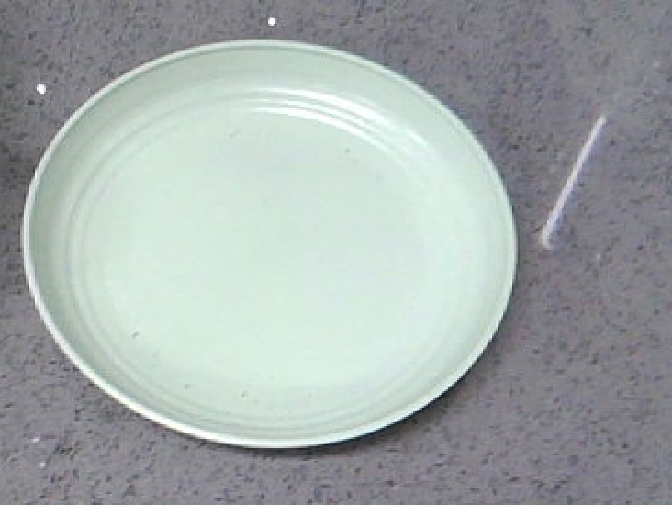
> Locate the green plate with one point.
(267, 243)
